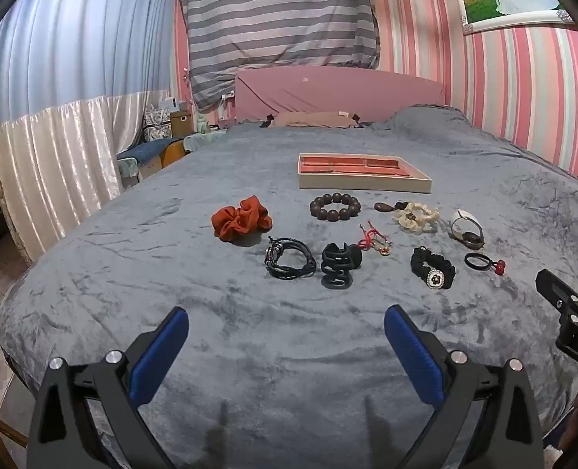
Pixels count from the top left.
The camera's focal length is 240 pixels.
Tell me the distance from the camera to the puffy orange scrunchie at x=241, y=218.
Approximately 13.3 in
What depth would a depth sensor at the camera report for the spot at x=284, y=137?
Approximately 47.0 in
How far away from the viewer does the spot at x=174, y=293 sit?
Approximately 9.9 in
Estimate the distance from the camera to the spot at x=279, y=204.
Approximately 18.1 in
